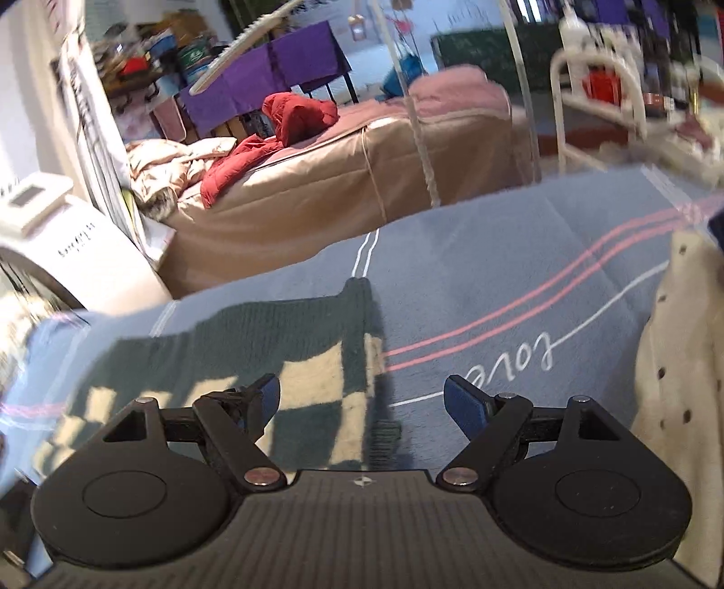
Input: Hey, which is nearer the camera, the spot seen at (x=86, y=267) or the blue bedsheet seen at (x=475, y=290)? Use a full sentence.
Output: Looking at the spot seen at (x=86, y=267) and the blue bedsheet seen at (x=475, y=290), the camera sits closer to the blue bedsheet.
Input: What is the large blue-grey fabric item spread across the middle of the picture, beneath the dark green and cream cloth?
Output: Bedsheet
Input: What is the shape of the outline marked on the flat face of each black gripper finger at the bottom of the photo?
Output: The outline on each finger is an oval.
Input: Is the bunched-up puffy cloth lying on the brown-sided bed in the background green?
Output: Red
